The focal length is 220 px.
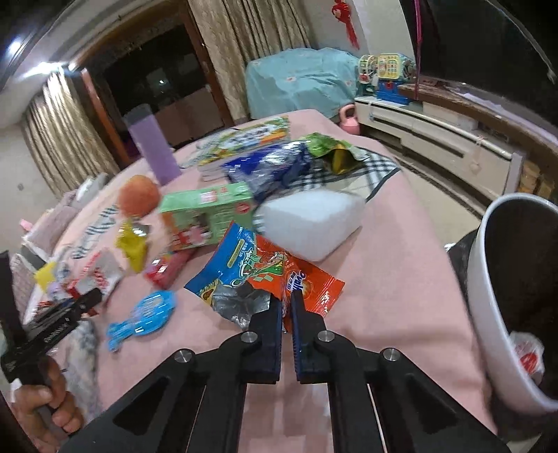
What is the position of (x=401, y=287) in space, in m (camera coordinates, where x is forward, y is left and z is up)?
(0.128, -0.080, -0.033)

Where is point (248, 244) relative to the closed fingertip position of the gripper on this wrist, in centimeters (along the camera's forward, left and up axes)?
(0.5, 2.3, 3.3)

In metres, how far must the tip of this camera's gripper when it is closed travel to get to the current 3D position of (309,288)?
0.02

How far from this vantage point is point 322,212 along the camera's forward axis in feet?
0.46

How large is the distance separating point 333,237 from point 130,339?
219mm

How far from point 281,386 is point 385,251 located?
12.2 cm

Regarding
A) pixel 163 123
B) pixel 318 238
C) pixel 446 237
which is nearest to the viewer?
pixel 318 238

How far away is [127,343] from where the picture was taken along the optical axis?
0.16 m

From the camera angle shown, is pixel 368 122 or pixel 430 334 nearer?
pixel 430 334

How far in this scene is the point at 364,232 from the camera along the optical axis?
17.4 centimetres

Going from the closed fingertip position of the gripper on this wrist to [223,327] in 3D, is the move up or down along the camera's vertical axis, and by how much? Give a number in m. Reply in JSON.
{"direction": "down", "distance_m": 0.031}

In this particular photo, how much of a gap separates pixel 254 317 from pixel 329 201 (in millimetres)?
92

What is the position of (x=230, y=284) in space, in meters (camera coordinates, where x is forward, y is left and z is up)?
(0.118, 0.030, -0.025)

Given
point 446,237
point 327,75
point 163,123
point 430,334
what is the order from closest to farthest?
point 430,334, point 446,237, point 327,75, point 163,123

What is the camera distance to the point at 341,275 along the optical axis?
0.15 metres

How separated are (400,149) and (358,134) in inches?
16.42

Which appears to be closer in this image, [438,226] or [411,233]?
[411,233]

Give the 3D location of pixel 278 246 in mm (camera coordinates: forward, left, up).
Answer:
(139, 3, -4)

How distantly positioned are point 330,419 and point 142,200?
0.42 metres

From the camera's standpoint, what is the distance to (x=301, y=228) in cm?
13.8

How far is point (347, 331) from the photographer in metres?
0.12

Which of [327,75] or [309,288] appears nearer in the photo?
[309,288]

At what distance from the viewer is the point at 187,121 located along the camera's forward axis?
9.723 ft

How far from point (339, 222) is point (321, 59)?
1782 millimetres

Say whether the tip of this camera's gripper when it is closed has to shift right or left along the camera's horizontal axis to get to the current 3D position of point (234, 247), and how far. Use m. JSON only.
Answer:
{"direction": "left", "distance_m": 0.032}

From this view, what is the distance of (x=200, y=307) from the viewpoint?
0.17 m

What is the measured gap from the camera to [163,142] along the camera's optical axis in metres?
0.38
